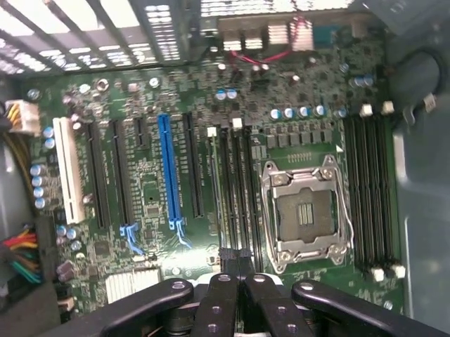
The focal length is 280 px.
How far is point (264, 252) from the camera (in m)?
0.252
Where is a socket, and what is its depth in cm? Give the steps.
Position in the image: (305, 211)
Opposite edges: (299, 167), (312, 260)
Apparent size = sqrt((312 - 299)^2 + (260 - 167)^2) = 94 px
Physical size: about 8.6 cm
Distance = focal length * physical size / apparent size = 280 * 8.6 / 94 = 25.6 cm
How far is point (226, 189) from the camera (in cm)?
24.5
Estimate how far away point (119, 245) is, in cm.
24.2
